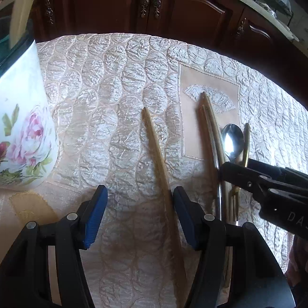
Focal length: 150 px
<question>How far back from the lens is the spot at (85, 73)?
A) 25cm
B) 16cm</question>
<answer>B)</answer>
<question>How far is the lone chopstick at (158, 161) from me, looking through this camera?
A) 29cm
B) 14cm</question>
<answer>B)</answer>
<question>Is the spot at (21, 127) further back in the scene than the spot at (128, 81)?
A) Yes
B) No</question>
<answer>B)</answer>
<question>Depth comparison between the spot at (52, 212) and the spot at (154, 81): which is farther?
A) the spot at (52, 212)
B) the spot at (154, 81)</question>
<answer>B)</answer>
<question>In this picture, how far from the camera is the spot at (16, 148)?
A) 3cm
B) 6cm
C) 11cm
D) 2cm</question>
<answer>B)</answer>
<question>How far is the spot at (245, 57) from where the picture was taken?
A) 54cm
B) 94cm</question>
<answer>A)</answer>
